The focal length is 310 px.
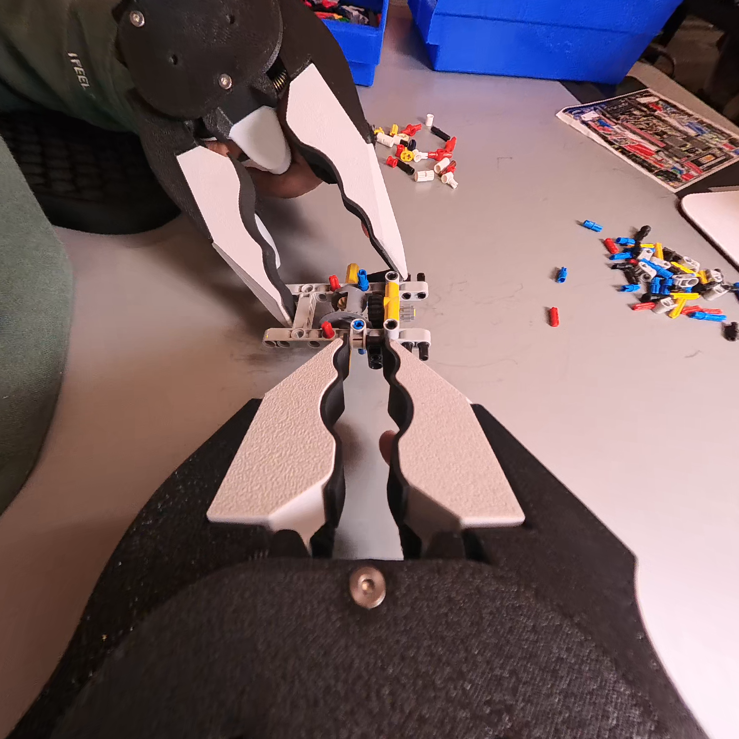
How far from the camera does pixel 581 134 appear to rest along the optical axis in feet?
1.160

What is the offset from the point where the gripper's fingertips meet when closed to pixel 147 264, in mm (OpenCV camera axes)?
(-152, -58, 60)

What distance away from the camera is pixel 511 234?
261 millimetres

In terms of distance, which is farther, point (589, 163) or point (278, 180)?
point (589, 163)

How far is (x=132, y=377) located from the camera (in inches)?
6.87

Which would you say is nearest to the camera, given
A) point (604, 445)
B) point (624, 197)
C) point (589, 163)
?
point (604, 445)

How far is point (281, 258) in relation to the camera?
22.6 cm

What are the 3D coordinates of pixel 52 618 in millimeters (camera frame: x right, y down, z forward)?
(-127, 100, 124)

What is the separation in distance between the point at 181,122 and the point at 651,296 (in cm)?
31.7

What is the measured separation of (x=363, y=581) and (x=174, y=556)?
35 mm

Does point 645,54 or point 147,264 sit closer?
point 147,264

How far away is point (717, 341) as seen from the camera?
0.737 ft

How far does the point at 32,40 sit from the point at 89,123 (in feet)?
0.186

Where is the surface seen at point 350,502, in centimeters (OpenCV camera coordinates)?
(-0.9, 6.6, 15.4)

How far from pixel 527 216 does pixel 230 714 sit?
13.18 inches

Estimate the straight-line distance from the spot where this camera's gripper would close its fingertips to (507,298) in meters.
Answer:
0.131

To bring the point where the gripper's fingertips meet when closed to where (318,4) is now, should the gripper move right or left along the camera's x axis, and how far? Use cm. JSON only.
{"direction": "left", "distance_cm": 7.4}

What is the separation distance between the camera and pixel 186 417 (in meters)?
0.167

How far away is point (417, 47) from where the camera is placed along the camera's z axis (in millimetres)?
431

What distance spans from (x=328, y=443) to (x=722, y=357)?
29.4 cm

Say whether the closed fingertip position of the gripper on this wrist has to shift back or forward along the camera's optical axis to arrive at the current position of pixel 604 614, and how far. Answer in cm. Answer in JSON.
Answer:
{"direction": "back", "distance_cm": 10.3}

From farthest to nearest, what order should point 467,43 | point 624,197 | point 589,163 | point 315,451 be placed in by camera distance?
point 467,43 → point 589,163 → point 624,197 → point 315,451

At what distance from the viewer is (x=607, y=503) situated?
16.4cm

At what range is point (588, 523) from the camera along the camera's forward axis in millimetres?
62

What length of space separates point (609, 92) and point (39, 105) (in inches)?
24.68

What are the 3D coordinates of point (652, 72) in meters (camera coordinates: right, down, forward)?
(0.424, -0.445, 0.464)

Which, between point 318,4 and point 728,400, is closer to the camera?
point 728,400
